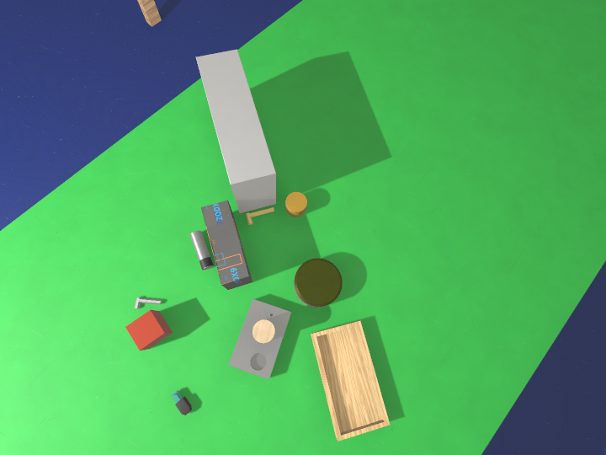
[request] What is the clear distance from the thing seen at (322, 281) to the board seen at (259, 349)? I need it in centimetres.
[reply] 2.6
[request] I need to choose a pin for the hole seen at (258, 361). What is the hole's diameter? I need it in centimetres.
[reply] 2.7
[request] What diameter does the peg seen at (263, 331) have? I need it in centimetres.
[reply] 3.6
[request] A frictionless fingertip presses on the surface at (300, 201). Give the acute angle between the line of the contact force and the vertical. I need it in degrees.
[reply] 0
